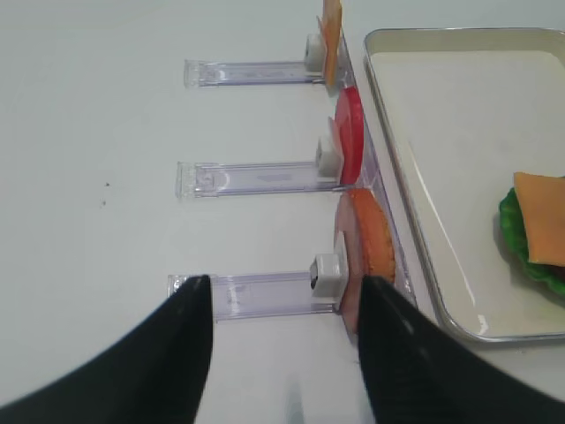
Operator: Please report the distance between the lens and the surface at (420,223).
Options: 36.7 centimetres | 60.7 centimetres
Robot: 36.7 centimetres
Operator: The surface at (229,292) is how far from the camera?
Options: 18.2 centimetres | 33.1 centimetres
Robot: 33.1 centimetres
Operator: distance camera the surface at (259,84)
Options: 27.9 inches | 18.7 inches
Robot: 18.7 inches
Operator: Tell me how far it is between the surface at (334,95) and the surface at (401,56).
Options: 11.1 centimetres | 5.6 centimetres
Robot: 11.1 centimetres
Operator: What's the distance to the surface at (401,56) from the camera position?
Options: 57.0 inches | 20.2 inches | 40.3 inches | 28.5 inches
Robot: 20.2 inches
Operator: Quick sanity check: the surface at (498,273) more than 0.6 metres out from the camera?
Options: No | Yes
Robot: No
